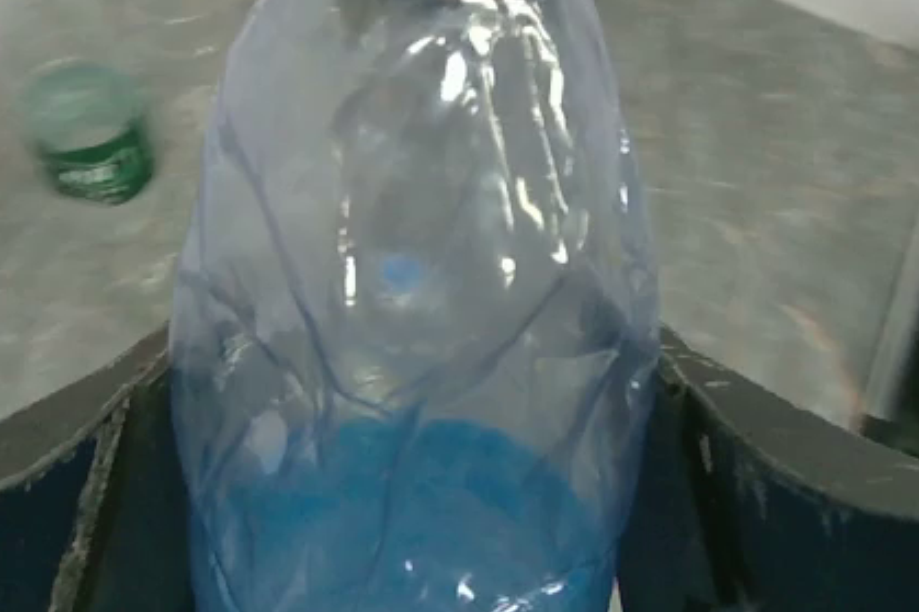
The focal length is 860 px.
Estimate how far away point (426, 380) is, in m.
0.086
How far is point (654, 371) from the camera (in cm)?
10.4
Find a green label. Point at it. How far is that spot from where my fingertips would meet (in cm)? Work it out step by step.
Where the fingertips would meet: at (413, 310), depth: about 14.9 cm
Green label: at (110, 172), depth: about 47.0 cm
Forward = object depth - fingertip depth = 47.0 - 14.9 = 32.1 cm
Right of the fingertips: about -17.0 cm
Down from the fingertips: about -3.5 cm
Straight-line distance = sqrt(forward^2 + right^2 + down^2) = sqrt(32.1^2 + (-17.0)^2 + (-3.5)^2) = 36.5 cm
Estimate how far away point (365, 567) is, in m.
0.088
